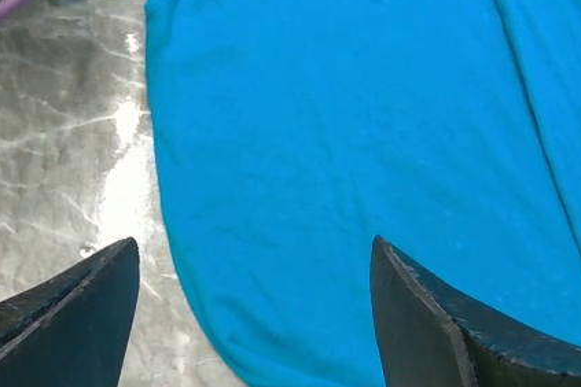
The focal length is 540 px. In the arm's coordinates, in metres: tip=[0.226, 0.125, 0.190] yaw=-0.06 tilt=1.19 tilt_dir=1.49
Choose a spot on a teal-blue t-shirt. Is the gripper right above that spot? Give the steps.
Teal-blue t-shirt: pixel (392, 52)
Where the gripper would land: (253, 312)
Gap right in the image ≈ 0.094 m
Gap up in the image ≈ 0.178 m
Image right, in the arm's axes = (cos(yaw), sin(yaw)) = (cos(-0.06), sin(-0.06)) = (0.998, -0.060)
Image up, in the arm's axes = (-sin(yaw), cos(yaw)) = (0.060, 0.998)
Move = gap right * image right + gap up * image up = 0.094 * (0.998, -0.060) + 0.178 * (0.060, 0.998) = (0.104, 0.172) m
Target = tip + move = (0.226, 0.125) + (0.104, 0.172) = (0.330, 0.297) m
Length of the move = sqrt(0.104^2 + 0.172^2) = 0.201 m
Lined up (within 0.02 m)? 0.201 >= 0.02, so no
